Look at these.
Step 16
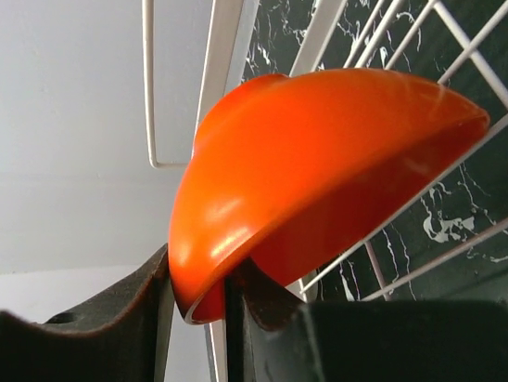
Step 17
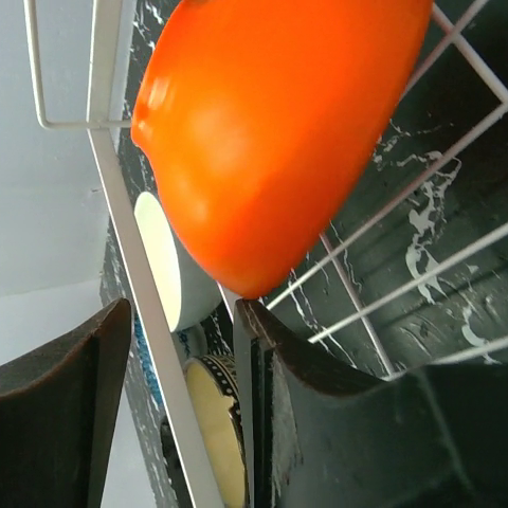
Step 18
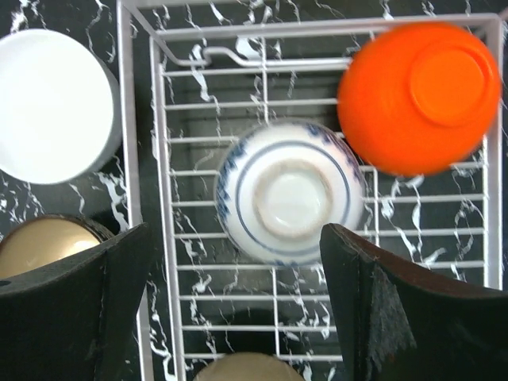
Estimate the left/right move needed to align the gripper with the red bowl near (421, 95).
111 millimetres right
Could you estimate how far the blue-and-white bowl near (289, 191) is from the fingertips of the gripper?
roughly 62 millimetres
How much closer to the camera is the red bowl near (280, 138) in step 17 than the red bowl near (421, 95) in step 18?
83 millimetres
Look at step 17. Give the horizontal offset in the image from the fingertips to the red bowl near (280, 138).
27 millimetres right
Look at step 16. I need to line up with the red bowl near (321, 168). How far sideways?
30 millimetres right
